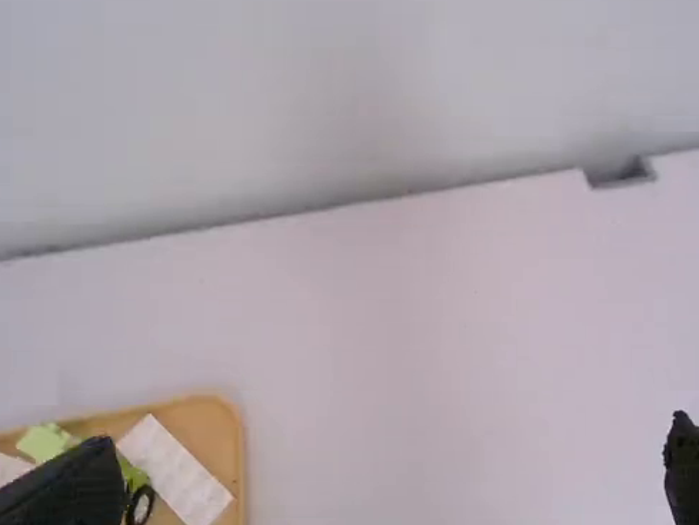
(1) How far does the point at (x=203, y=152) lie from the point of view of this shot, in centimetres? Return JSON.
Solution: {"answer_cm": 50.9}
(2) Tell me the distance between the point at (x=563, y=352) and the point at (x=563, y=26). (in centimetres) Return JSON.
Solution: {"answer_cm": 26.3}
(3) Is the point at (x=436, y=435) more distant from the camera than 70 cm? Return JSON.
Solution: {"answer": false}
(4) Say whether the point at (x=142, y=12) is located less than 20 cm from the camera that shot this. Return JSON.
Solution: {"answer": false}
(5) Does the point at (x=661, y=458) appear deeper in the image than the point at (x=563, y=26)? Return JSON.
Solution: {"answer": false}
(6) How far from the camera would you say the point at (x=508, y=296) is, in centimetres? Return JSON.
Solution: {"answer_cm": 45.8}
(7) For this image, determine the depth of the point at (x=563, y=352). (in centimetres) Return JSON.
Solution: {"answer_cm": 42.2}
(8) Estimate the true distance between the point at (x=436, y=435) and the point at (x=142, y=12). (in centimetres) Return JSON.
Solution: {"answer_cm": 36.9}
